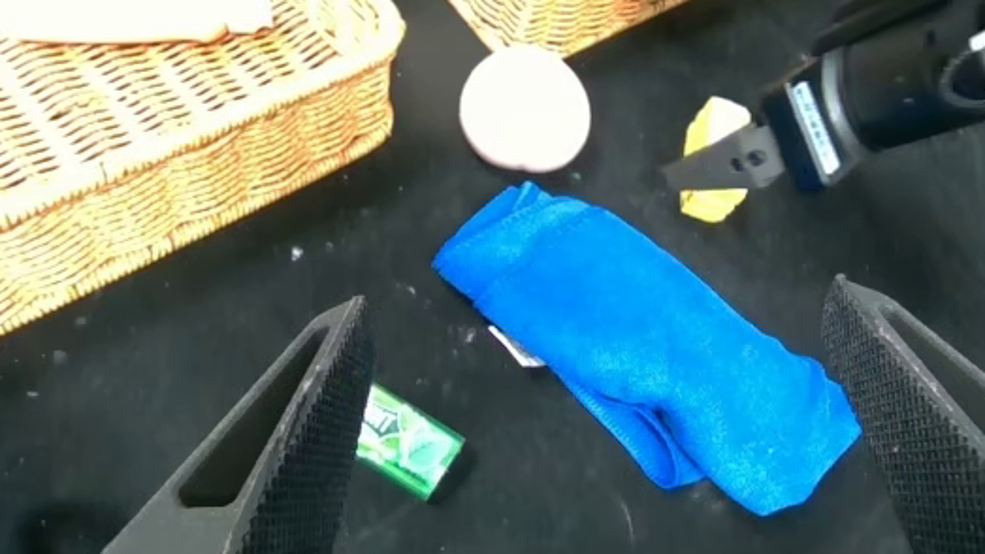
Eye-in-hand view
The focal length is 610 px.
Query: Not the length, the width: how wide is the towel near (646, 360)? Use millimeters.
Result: Approx. 84 millimeters.
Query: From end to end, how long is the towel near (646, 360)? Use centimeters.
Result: Approx. 19.8 centimeters.
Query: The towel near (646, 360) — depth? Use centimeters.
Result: Approx. 26.2 centimeters.
